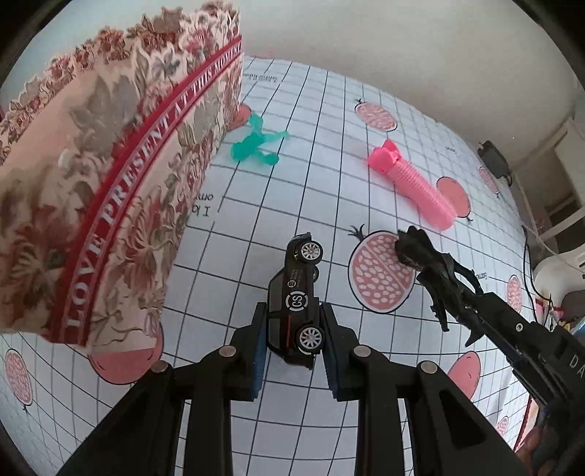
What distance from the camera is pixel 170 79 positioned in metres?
0.069

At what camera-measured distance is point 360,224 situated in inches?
6.86

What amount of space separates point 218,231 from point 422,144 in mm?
283

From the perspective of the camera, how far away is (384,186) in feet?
0.642

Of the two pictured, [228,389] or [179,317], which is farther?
[179,317]

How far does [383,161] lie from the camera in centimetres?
18.5

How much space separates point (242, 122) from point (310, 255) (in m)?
0.162

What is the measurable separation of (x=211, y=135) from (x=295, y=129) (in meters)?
0.093

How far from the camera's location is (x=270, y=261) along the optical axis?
150 millimetres

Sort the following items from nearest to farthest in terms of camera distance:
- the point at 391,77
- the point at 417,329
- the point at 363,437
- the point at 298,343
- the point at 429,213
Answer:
the point at 363,437
the point at 298,343
the point at 417,329
the point at 429,213
the point at 391,77

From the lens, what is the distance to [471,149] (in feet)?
0.969

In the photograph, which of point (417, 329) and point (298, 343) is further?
point (417, 329)

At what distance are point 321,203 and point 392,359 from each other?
0.435ft

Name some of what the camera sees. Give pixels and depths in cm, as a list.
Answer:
- floral storage box [110,183]: 5.6 cm
- black toy car [298,304]: 10.2 cm
- pink hair roller [413,185]: 18.2 cm

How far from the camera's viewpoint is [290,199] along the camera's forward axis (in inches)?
6.67

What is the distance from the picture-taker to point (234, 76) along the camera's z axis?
0.139 meters

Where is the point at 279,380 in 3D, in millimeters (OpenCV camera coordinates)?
(-7, 80, 124)

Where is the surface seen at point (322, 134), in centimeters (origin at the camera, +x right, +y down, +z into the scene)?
(3.2, -11.8, 20.4)
